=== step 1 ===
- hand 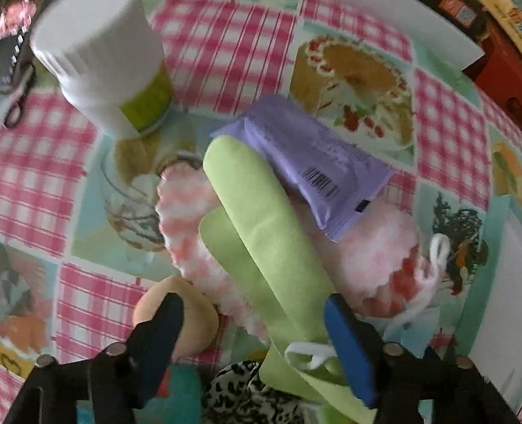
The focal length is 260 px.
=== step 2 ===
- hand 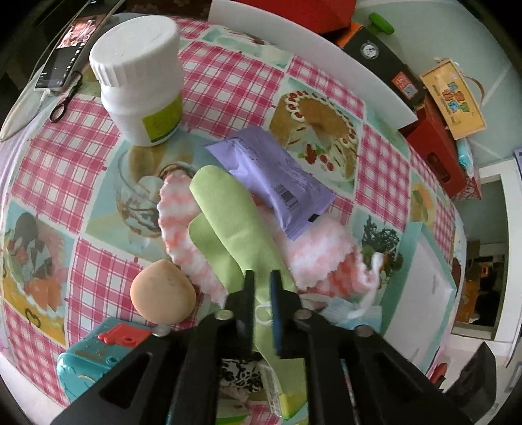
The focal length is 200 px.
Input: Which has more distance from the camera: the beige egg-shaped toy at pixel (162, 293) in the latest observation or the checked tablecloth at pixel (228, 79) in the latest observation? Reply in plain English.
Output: Of the two, the checked tablecloth at pixel (228, 79) in the latest observation and the beige egg-shaped toy at pixel (162, 293) in the latest observation, the farther is the checked tablecloth.
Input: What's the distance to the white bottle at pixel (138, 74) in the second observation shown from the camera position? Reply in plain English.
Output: Measured from the camera, the white bottle at pixel (138, 74) in the second observation shown is 62 millimetres away.
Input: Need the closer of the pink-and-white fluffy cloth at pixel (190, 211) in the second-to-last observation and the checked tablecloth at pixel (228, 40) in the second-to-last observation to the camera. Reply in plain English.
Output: Between the checked tablecloth at pixel (228, 40) in the second-to-last observation and the pink-and-white fluffy cloth at pixel (190, 211) in the second-to-last observation, the nearer to the camera turns out to be the pink-and-white fluffy cloth.
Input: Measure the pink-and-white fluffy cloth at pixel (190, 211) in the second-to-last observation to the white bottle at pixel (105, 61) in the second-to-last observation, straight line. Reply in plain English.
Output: The Euclidean distance from the pink-and-white fluffy cloth at pixel (190, 211) in the second-to-last observation to the white bottle at pixel (105, 61) in the second-to-last observation measures 90 millimetres.
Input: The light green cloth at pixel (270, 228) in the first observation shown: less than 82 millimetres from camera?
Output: no
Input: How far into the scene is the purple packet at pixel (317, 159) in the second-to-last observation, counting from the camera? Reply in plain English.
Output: In camera coordinates, the purple packet at pixel (317, 159) in the second-to-last observation has a depth of 132 millimetres.
